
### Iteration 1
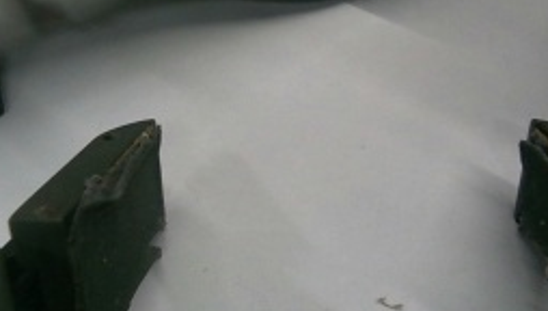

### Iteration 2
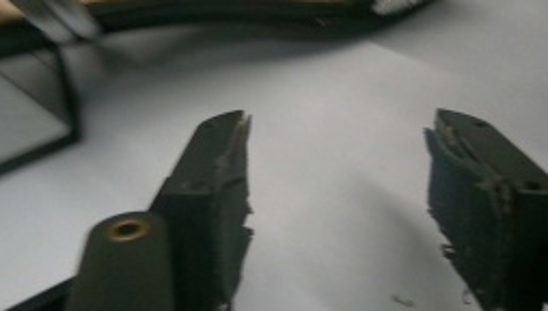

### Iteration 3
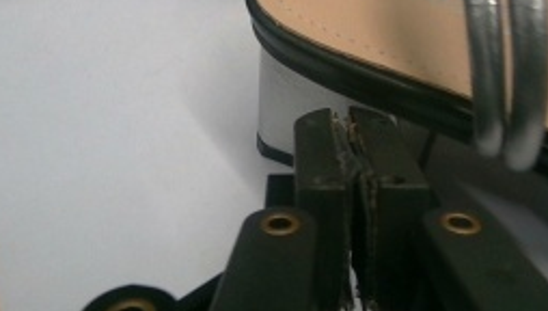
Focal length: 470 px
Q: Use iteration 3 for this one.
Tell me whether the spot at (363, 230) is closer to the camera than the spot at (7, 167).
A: Yes.
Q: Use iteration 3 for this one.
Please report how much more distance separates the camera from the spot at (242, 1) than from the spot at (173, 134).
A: Estimated 3.4cm.
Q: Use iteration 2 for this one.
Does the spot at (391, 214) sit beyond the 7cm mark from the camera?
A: Yes.
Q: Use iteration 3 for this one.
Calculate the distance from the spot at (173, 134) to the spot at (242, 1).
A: About 6.8cm.
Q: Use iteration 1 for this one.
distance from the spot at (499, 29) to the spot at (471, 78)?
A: approx 2.1cm
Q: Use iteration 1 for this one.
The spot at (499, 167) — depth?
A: 10.7cm from the camera.
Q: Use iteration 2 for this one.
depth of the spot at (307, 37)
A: Looks like 15.9cm.
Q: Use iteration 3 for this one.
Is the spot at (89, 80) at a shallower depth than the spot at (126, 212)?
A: No.
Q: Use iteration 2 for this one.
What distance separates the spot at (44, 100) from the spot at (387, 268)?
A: 10.4cm
